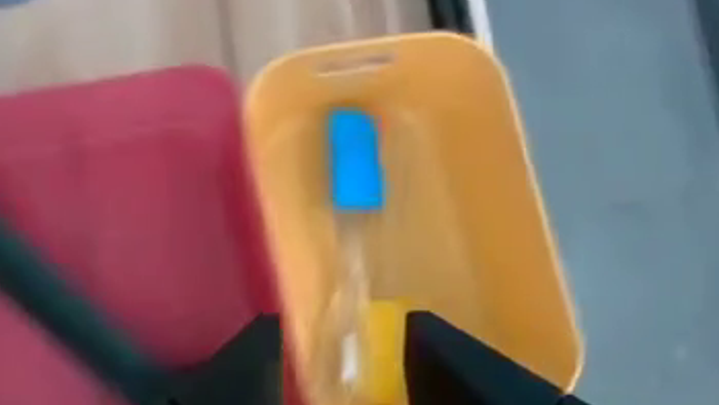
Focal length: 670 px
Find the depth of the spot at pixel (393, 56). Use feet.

1.2 feet.

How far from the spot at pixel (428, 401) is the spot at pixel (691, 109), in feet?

5.7 feet.

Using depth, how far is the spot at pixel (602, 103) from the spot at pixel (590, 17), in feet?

0.7 feet.

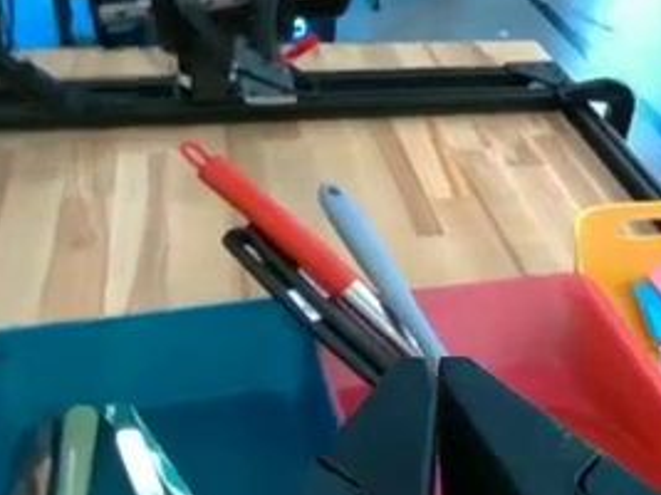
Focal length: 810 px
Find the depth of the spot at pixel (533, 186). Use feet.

2.3 feet.

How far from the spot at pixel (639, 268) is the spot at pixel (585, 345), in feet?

0.3 feet.

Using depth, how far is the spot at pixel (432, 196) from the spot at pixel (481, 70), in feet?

0.8 feet.

